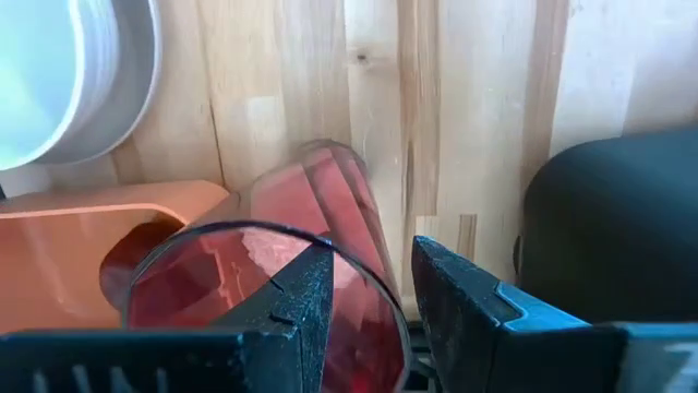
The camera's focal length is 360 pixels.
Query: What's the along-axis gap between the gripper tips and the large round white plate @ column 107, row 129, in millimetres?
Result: About 149 millimetres
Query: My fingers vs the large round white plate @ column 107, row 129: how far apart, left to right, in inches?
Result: Left 7.0 inches
